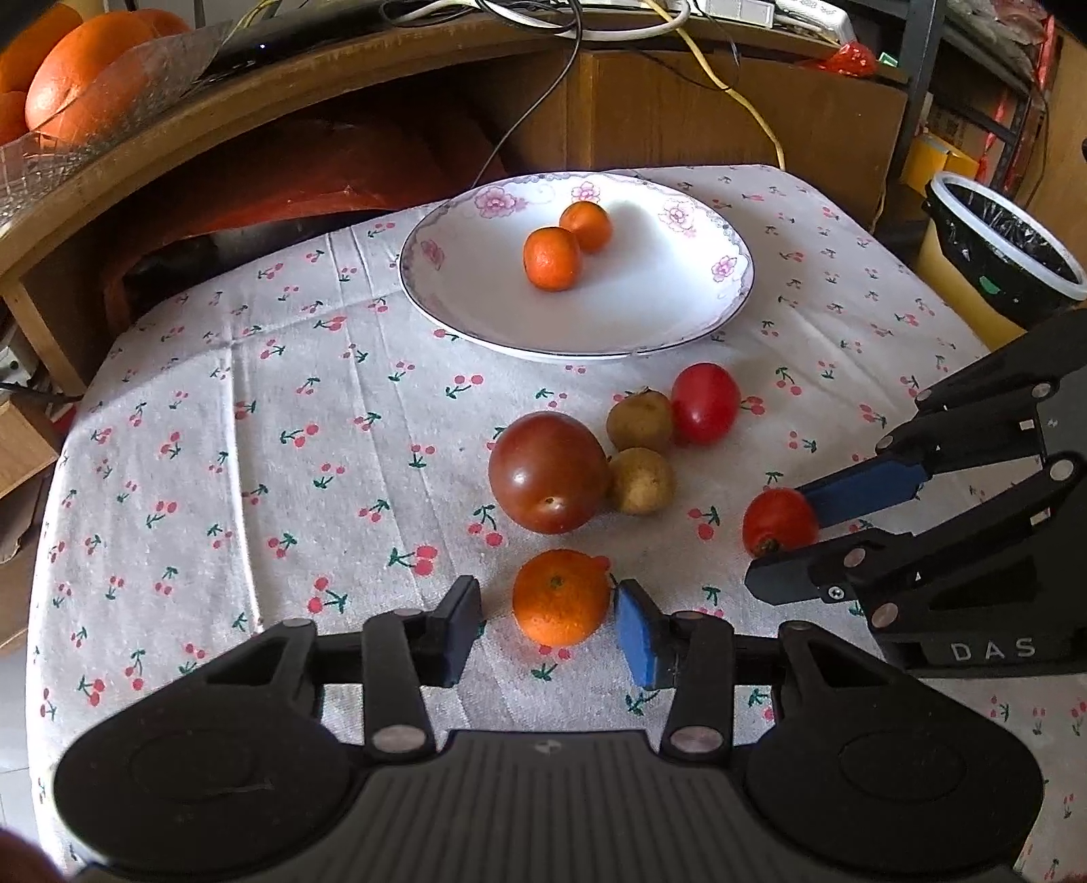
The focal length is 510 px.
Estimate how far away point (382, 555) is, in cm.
17.8
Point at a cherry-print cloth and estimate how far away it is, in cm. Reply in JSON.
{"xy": [203, 441], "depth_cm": 20.9}
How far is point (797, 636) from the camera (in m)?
0.087
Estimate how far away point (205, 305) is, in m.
0.273
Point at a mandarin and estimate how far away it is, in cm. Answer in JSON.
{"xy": [562, 597], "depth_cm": 14.7}
